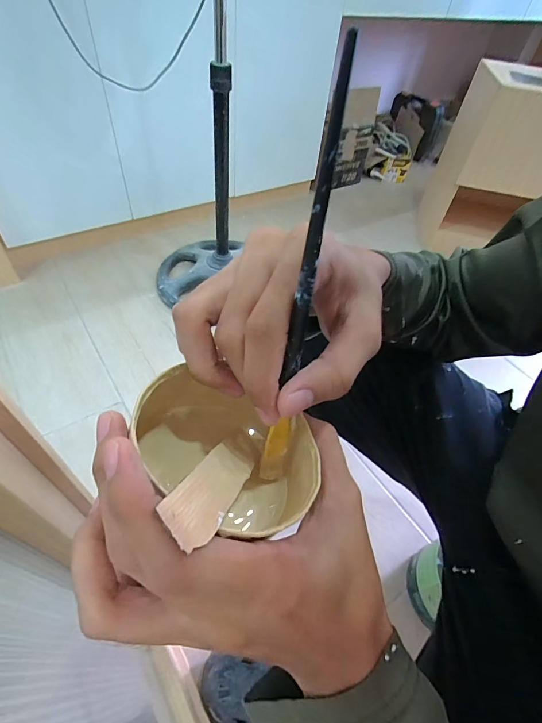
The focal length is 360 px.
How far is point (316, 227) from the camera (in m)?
0.143
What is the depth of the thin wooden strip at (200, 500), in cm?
14.0
